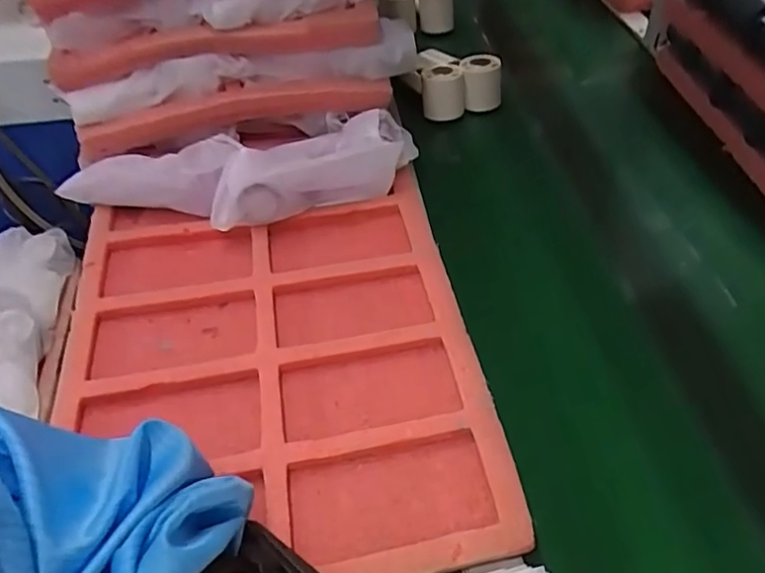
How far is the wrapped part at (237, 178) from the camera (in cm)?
61.4
